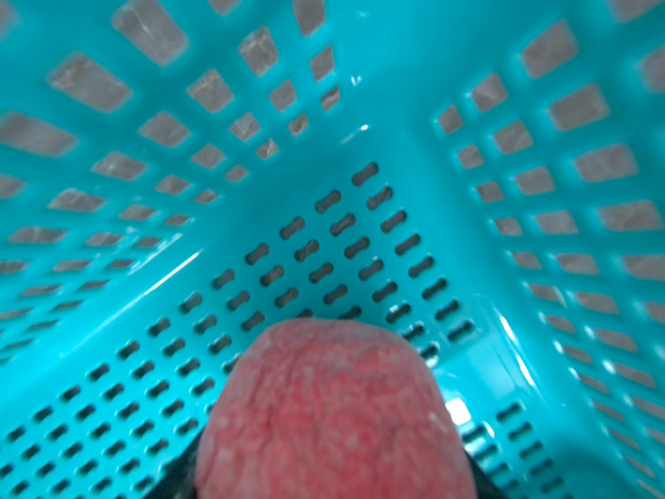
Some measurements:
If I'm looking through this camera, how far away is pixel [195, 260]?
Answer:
96 millimetres
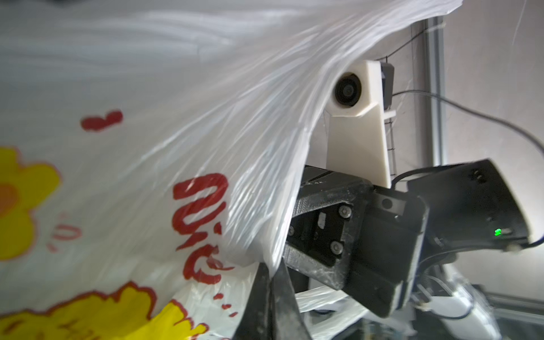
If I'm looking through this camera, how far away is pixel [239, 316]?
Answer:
104 millimetres
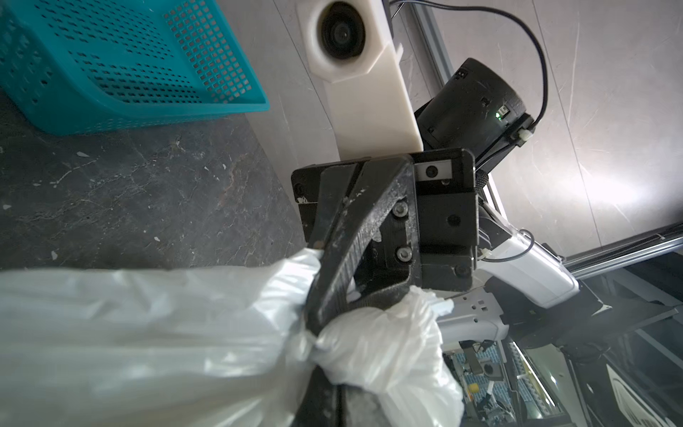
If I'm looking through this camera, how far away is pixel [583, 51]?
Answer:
542 millimetres
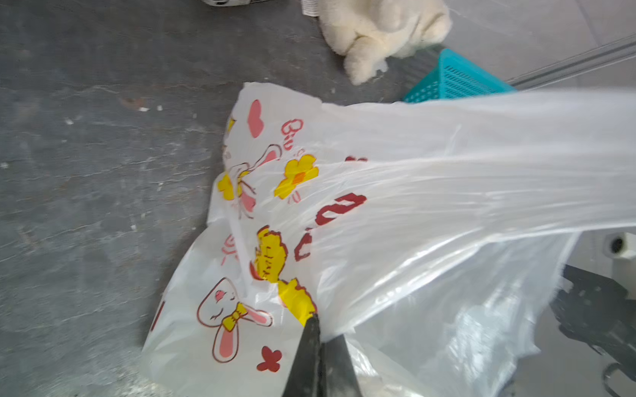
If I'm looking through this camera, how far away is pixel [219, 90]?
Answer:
303 millimetres
